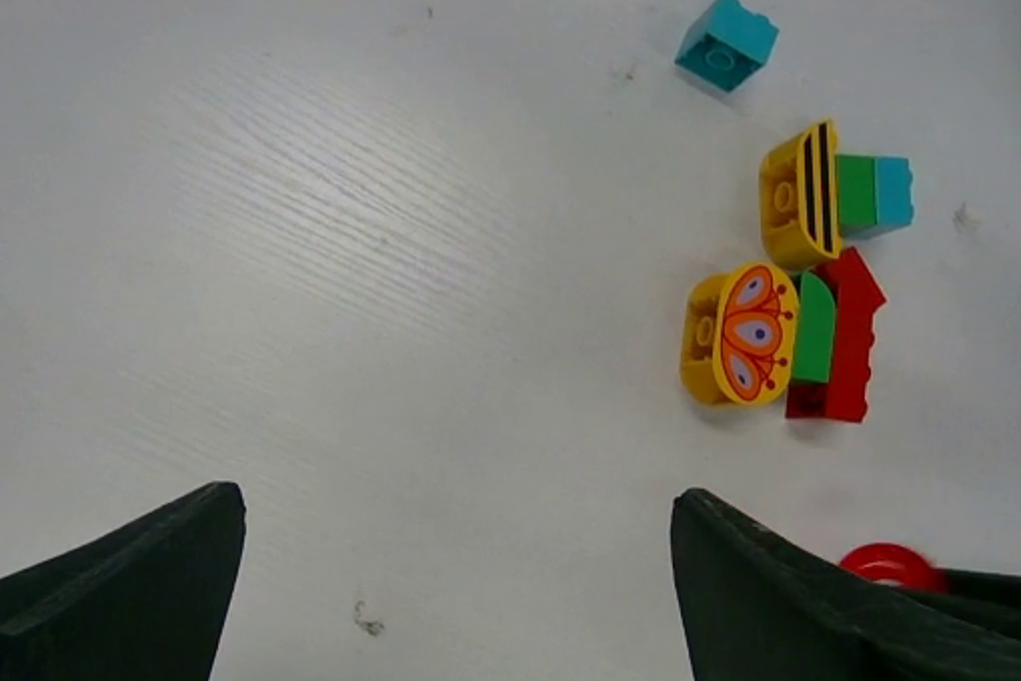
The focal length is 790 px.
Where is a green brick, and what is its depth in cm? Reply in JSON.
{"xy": [855, 171], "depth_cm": 35.1}
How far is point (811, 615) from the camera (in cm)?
8.5
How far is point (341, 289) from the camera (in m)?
0.334
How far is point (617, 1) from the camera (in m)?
0.363
